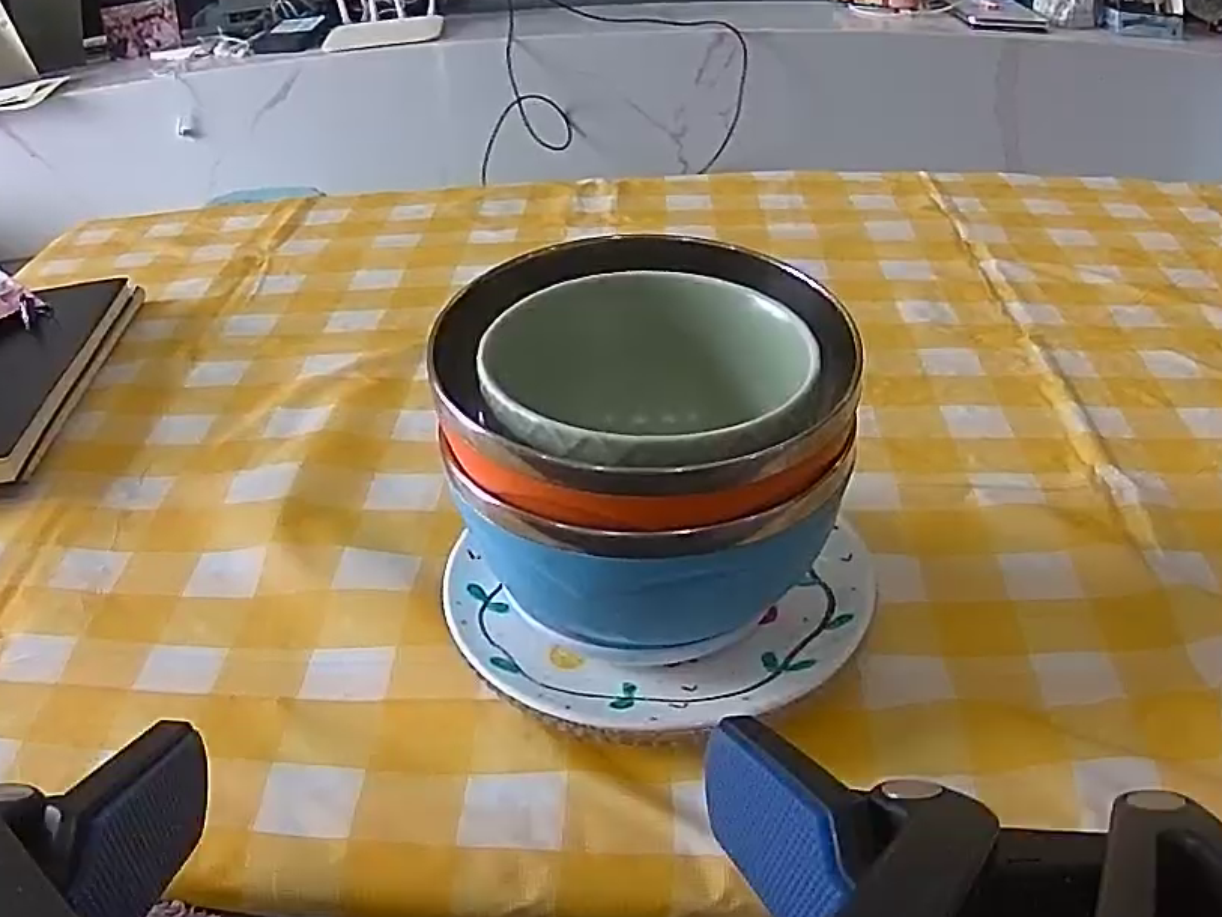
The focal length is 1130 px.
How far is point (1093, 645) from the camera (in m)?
0.34
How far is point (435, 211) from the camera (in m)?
0.75
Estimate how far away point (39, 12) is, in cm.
202.2
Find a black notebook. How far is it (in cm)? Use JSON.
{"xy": [2, 409], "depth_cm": 53.3}
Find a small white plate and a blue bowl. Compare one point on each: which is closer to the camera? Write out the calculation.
Small white plate: at (821, 620), depth ≈ 35.6 cm
Blue bowl: at (654, 606), depth ≈ 31.2 cm
Compare the depths: 31.2 < 35.6
Answer: blue bowl
